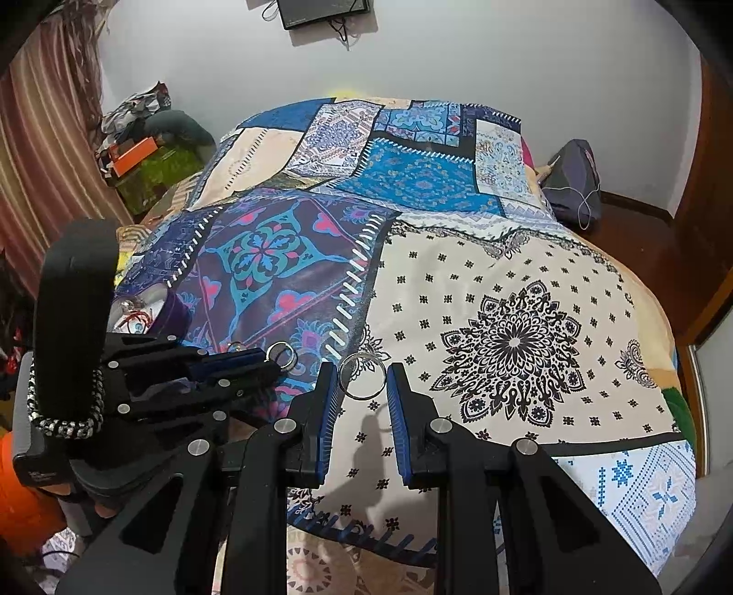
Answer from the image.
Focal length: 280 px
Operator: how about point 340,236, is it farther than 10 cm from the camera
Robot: yes
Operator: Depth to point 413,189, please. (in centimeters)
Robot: about 44.6 cm
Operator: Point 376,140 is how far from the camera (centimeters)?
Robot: about 51.8 cm
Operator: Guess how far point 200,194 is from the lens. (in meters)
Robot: about 0.515 m
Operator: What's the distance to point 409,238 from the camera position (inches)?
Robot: about 8.9 in
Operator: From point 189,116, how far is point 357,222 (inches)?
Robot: about 71.8 in
